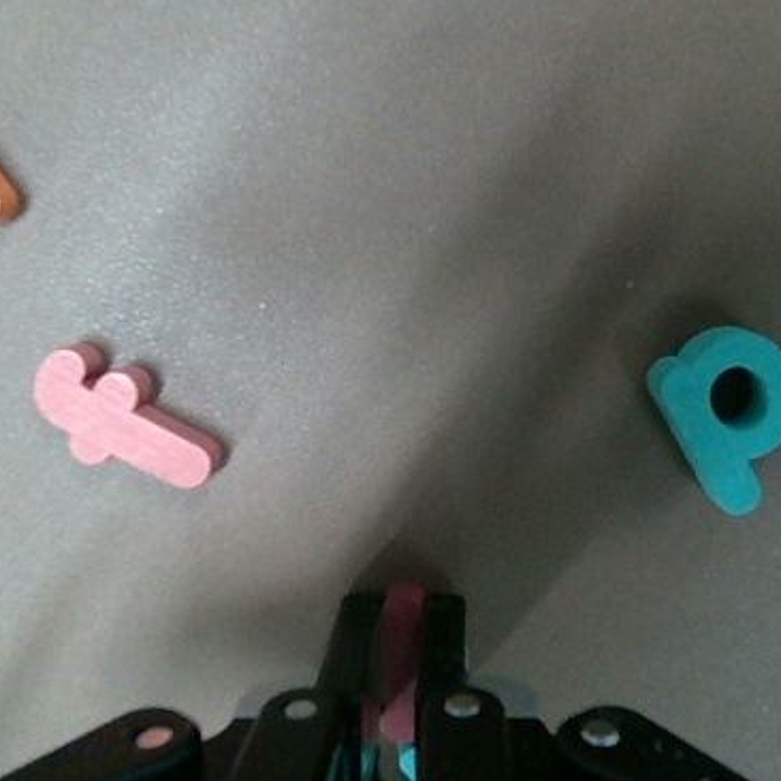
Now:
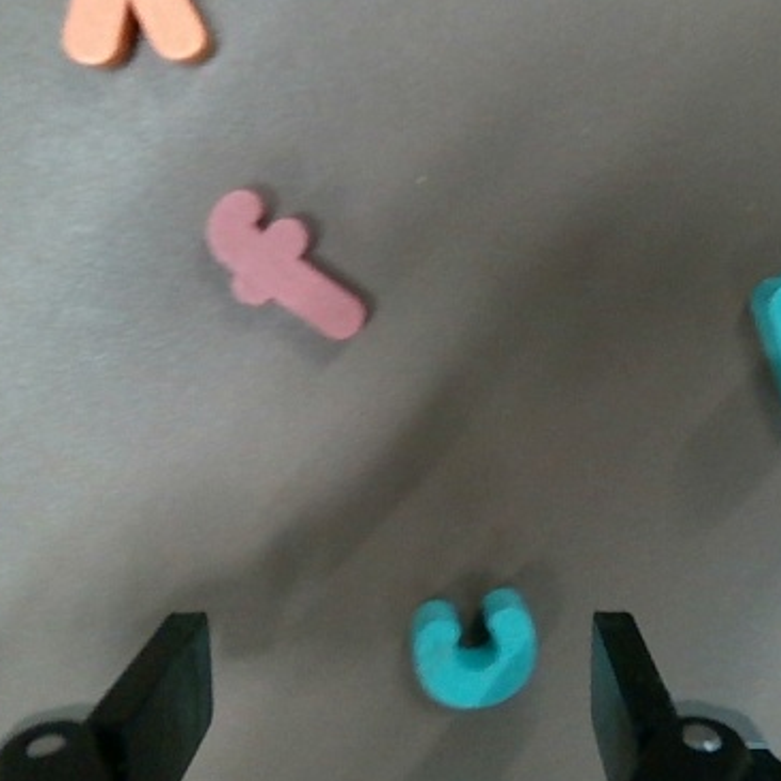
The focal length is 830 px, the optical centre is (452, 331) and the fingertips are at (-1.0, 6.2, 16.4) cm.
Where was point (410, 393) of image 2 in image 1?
[278, 535]
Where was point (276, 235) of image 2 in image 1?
[106, 391]
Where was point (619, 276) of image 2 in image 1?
[492, 375]
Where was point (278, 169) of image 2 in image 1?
[109, 317]
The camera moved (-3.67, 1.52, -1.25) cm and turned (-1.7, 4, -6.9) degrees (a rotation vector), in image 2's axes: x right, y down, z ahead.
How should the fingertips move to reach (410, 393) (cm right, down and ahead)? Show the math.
In image 1: (278, 535)
Lens distortion: small
With the camera's turn undone = (278, 535) rotated by (1.7, -4, 6.9) degrees = (196, 487)
Parallax in x = 196 - 410 = -214 px
Pixels from centre = 196 - 452 = -256 px
Depth = (focal length · move right - pixels from centre · move ahead) / parallax = (830 · (-3.67) - (-256) · (-1.25)) / (-214) = (-3046.1 - 320) / (-214) = -3366.1 / (-214) = 15.7 cm
Right of the camera = (x - centre x) · depth / focal length = (410 - 452) · 15.7 / 830 = -0.8 cm
Down from the camera = (y - centre y) · depth / focal length = (393 - 331) · 15.7 / 830 = 1.2 cm
Offset = (right, down, depth) - fingertips = (-0.8, 1.2, 15.7) - (-1.0, 6.2, 16.4) = (0.2, -5.0, -0.7) cm
Would the fingertips close on that exact spot? no
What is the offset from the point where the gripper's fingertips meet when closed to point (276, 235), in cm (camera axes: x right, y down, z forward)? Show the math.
In image 1: (106, 391)
Lens distortion: small
With the camera's turn undone = (106, 391) rotated by (1.7, -4, 6.9) degrees = (33, 321)
Parallax in x = 33 - 276 = -243 px
Pixels from centre = 33 - 452 = -419 px
Depth = (focal length · move right - pixels from centre · move ahead) / parallax = (830 · (-3.67) - (-419) · (-1.25)) / (-243) = (-3046.1 - 523.75) / (-243) = -3569.85 / (-243) = 14.7 cm
Right of the camera = (x - centre x) · depth / focal length = (276 - 452) · 14.7 / 830 = -3.1 cm
Down from the camera = (y - centre y) · depth / focal length = (235 - 331) · 14.7 / 830 = -1.7 cm
Offset = (right, down, depth) - fingertips = (-3.1, -1.7, 14.7) - (-1.0, 6.2, 16.4) = (-2.1, -7.9, -1.7) cm
Would the fingertips close on that exact spot? no
